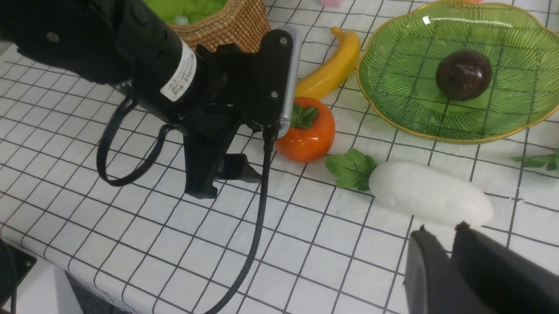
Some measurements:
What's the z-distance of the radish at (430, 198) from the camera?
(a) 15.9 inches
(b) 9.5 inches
a
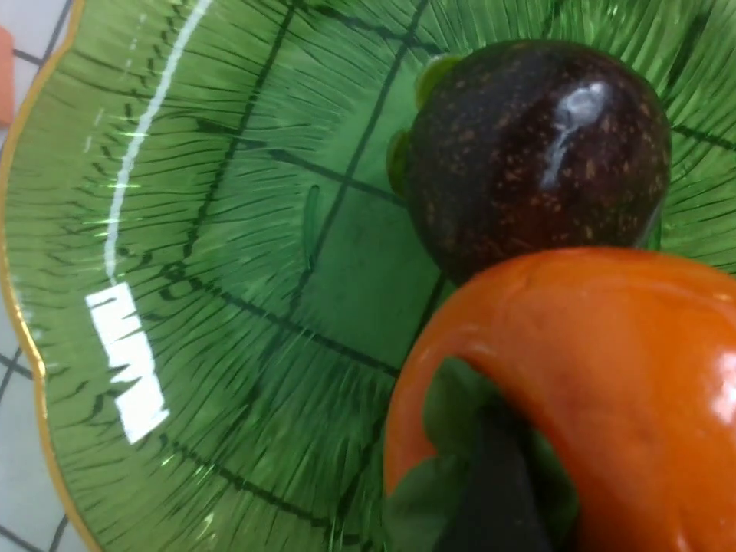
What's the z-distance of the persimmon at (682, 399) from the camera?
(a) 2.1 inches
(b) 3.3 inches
b
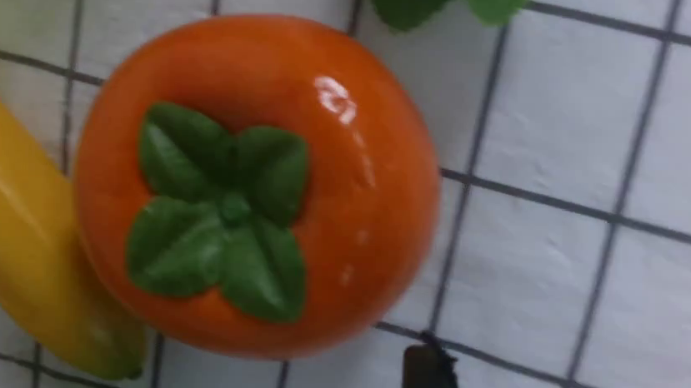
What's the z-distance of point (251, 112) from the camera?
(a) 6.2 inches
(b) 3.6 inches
a
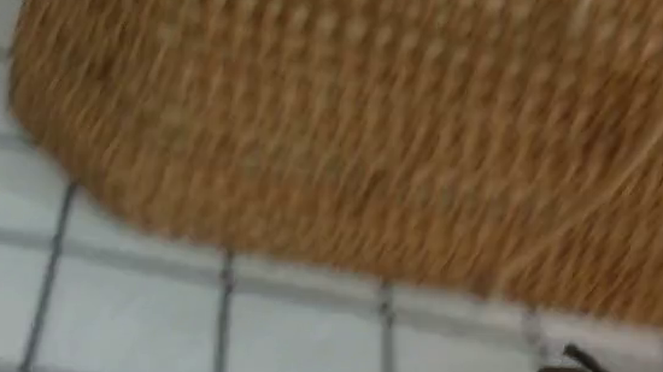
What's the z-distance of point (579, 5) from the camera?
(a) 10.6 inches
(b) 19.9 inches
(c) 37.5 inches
a
